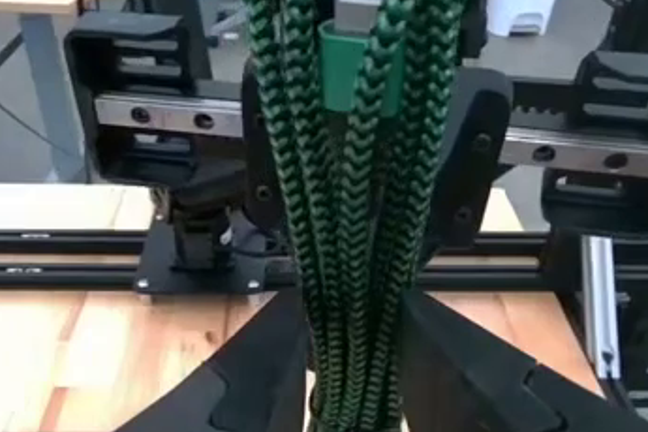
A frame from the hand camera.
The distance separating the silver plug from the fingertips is five centimetres.
